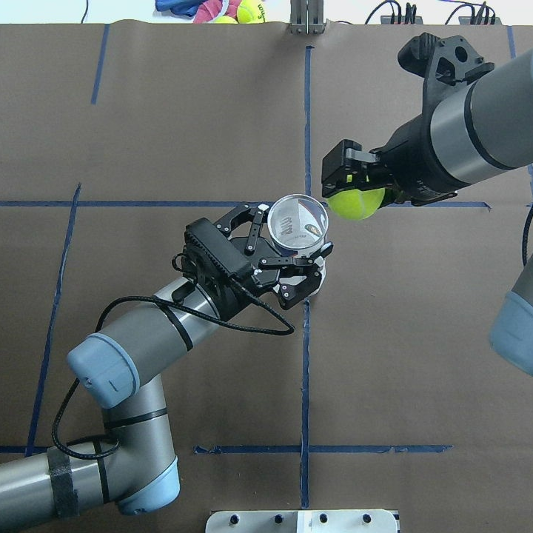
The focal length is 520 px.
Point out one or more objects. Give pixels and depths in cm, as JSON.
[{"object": "pink cloth", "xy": [208, 11], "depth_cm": 116.3}, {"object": "aluminium frame post", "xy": [306, 16], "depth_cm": 99.2}, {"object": "spare tennis ball on desk", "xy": [249, 11], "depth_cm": 111.4}, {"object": "blue cloth", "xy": [189, 8], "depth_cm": 117.1}]
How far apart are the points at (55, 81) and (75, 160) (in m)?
0.18
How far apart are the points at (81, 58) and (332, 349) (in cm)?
74.5
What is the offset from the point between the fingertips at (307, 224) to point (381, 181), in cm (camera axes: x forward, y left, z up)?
-18.1, -7.6, 2.7
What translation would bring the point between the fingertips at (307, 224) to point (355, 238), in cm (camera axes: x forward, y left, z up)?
19.4, -7.7, -0.8
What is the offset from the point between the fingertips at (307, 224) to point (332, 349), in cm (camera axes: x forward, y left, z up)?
12.4, -3.5, -18.5
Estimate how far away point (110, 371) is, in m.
0.52
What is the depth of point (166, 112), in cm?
96.5
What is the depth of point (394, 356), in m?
0.81
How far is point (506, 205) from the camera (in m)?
0.90
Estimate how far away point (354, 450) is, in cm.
75.8
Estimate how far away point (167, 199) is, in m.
0.90
